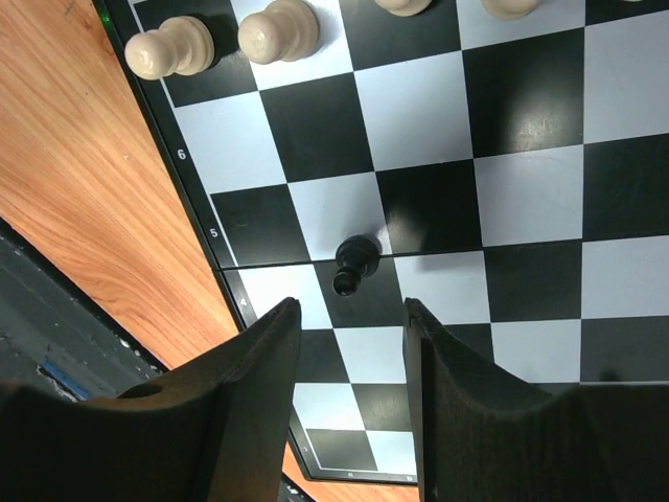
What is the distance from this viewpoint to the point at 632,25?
10.7 cm

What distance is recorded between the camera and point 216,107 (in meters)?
0.150

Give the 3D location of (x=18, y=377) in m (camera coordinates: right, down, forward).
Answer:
(-0.194, 0.078, 0.291)

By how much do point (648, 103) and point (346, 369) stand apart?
14.7 centimetres

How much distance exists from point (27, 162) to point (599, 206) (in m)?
0.228

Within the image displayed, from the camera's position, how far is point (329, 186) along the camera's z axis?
15.4 cm

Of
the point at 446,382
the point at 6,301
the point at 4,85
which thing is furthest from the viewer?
the point at 6,301

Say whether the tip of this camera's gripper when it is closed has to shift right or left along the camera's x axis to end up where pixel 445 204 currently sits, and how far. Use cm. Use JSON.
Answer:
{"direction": "right", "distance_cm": 3.1}

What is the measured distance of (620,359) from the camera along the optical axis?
158mm

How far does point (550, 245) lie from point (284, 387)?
9.5cm

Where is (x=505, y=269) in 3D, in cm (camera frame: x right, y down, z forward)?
(5.9, 0.6, 15.2)

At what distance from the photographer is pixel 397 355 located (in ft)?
0.609

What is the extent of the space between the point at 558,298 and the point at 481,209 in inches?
1.74

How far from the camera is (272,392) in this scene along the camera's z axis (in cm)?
10.2

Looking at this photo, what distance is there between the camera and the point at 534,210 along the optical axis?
13.9 cm

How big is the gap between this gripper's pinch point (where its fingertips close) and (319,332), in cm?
4.5

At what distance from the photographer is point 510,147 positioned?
13.1cm

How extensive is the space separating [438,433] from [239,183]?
117 mm

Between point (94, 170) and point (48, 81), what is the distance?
37 mm

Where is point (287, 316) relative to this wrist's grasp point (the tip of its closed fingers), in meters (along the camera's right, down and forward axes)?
(-0.018, -0.001, -0.027)

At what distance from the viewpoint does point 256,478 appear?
9.0cm

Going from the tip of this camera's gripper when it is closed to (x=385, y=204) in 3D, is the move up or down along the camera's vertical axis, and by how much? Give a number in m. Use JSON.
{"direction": "up", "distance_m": 0.034}

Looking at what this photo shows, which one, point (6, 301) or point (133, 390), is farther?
point (6, 301)

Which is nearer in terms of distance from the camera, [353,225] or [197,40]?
[197,40]

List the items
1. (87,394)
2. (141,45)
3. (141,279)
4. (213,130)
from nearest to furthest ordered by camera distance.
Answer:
1. (141,45)
2. (213,130)
3. (141,279)
4. (87,394)

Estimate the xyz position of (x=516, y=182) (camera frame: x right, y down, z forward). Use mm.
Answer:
(57, -21, 135)

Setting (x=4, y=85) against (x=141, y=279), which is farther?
(x=141, y=279)
